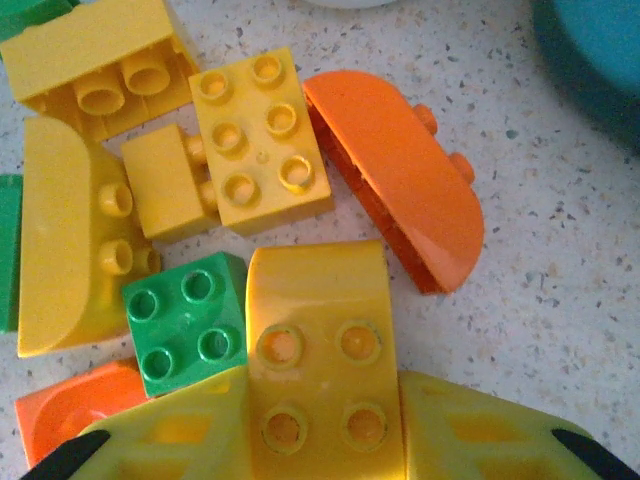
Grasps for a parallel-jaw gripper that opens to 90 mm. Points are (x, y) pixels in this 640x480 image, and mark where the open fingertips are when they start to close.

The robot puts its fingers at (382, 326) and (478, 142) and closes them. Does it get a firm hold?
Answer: Yes

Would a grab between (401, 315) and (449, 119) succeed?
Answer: Yes

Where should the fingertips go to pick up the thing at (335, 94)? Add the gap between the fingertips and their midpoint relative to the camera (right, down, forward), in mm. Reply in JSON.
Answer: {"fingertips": [[299, 35], [306, 262]], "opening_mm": 74, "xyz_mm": [-6, -31, 122]}

